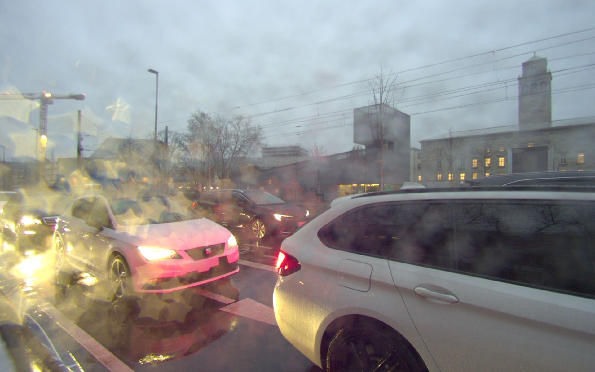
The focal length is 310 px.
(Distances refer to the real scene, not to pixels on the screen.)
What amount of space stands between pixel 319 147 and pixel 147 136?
5949 centimetres

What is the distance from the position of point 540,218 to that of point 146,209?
603 cm

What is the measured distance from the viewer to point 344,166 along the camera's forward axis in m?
46.5

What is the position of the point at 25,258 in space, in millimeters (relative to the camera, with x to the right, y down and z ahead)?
(-7435, 1992, 8602)

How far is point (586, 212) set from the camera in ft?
4.99

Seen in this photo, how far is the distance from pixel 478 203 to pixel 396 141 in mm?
46448

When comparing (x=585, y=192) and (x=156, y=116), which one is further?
(x=156, y=116)

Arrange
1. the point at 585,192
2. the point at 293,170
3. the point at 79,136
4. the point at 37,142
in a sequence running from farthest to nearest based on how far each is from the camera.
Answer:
the point at 293,170, the point at 37,142, the point at 79,136, the point at 585,192

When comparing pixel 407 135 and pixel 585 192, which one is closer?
pixel 585 192

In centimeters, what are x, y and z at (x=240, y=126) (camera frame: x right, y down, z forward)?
(-1331, -1469, 7935)

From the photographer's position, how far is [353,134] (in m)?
45.3

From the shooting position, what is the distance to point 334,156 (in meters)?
47.6

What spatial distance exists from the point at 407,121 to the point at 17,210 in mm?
48522

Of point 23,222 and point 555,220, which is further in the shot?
point 23,222

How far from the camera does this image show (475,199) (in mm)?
1804

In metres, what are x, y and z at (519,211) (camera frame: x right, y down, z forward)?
(1.23, 0.14, 1.67)

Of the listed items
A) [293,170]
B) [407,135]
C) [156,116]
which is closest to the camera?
[156,116]

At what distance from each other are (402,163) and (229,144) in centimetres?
4129

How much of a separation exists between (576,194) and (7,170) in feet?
218

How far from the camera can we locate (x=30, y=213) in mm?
8955

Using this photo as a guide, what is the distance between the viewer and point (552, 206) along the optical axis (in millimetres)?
1587

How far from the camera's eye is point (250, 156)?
78071mm

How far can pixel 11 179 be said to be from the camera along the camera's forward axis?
49.1 m
